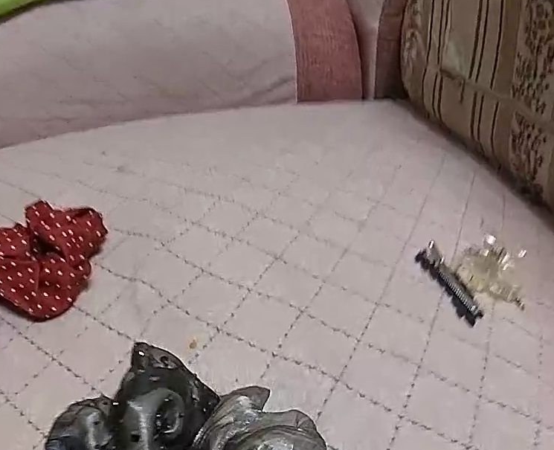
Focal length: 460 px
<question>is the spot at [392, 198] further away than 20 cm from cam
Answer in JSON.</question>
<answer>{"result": true}</answer>
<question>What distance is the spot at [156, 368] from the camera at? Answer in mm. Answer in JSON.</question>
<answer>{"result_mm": 136}</answer>
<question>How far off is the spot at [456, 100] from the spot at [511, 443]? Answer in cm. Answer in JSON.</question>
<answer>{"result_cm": 40.1}</answer>
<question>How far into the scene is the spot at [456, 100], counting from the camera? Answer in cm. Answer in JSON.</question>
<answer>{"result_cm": 48.1}</answer>
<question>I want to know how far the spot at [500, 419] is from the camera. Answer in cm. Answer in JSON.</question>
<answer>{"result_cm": 18.4}</answer>
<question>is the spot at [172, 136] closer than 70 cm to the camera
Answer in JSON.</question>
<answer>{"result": true}</answer>
